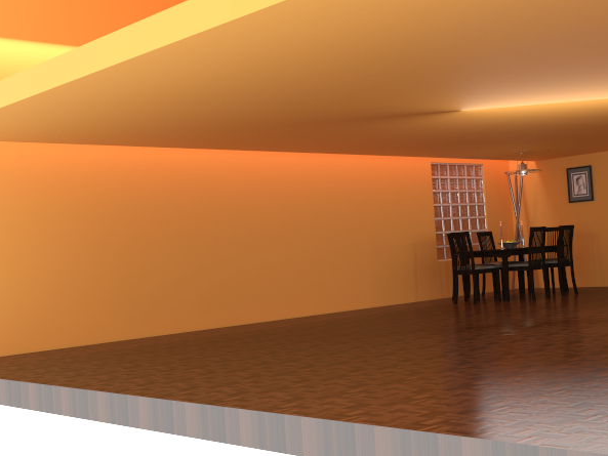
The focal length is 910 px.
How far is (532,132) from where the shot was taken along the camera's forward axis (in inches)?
350

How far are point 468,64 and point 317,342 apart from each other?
2526 millimetres

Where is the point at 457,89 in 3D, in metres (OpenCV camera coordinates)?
(1.04, -0.94, 6.14)

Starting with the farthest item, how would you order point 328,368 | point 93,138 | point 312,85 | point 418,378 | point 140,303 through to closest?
point 140,303, point 93,138, point 312,85, point 328,368, point 418,378

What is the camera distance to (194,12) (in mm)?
4223

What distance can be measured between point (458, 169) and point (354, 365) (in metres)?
6.86

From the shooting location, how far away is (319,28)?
4.24 m

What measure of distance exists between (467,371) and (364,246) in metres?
5.79

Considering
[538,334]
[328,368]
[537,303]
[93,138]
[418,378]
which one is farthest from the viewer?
[537,303]

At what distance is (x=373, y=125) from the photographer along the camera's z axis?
25.1 feet

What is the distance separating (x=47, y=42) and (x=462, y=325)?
4.32 m

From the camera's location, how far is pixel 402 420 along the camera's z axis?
3.50 metres

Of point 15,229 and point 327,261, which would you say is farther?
point 327,261

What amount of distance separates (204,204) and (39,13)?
2.32 metres

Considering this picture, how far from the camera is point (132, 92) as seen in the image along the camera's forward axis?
5.56m

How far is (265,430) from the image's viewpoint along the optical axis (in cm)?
393

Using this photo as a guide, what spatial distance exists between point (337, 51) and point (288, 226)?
5.06 meters

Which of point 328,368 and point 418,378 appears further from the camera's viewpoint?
point 328,368

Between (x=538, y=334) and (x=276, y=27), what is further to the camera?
(x=538, y=334)

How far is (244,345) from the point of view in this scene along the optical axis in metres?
6.99

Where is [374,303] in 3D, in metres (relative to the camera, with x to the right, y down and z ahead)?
(0.82, 0.88, 10.53)

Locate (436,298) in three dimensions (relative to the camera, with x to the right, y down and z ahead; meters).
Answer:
(1.65, 0.88, 11.27)

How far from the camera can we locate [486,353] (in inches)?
214
